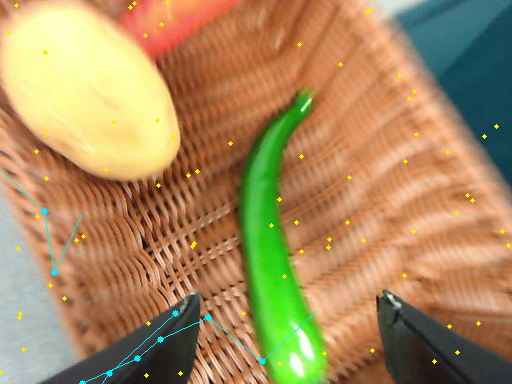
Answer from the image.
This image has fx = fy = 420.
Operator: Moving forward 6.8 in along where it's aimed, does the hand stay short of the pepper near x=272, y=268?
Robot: no
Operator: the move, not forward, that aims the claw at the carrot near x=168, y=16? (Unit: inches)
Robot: Move the gripper 2.6 in left and 3.8 in up.
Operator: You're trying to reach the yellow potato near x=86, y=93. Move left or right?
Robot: Going by the photo, left.
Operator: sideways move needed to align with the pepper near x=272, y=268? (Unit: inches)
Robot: I'd say 0.4 in left.
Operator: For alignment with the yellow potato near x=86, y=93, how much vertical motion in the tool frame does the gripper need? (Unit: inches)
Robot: 2.3 in up in the tool frame.
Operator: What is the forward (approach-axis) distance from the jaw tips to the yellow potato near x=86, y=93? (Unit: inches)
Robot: Roughly 3.2 in ahead of the tips.
